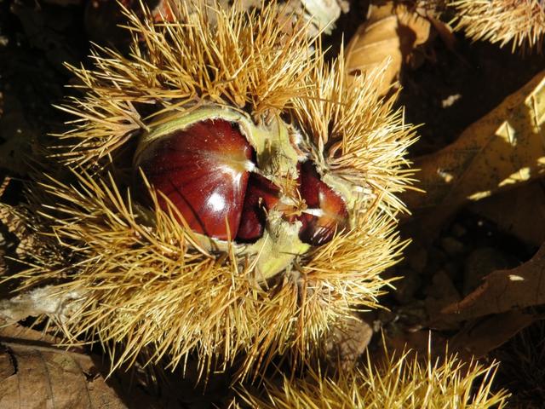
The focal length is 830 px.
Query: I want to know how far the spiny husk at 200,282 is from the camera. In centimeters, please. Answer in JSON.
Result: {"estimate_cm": 18.3}
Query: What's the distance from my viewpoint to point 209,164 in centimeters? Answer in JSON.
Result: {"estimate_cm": 18.7}
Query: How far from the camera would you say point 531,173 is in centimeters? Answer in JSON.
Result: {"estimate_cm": 24.2}
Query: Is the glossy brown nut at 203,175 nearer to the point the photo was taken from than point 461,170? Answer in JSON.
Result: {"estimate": true}
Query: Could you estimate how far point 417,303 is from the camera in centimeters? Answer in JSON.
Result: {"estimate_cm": 25.3}
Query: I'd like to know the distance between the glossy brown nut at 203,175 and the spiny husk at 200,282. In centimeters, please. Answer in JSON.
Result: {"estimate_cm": 2.4}
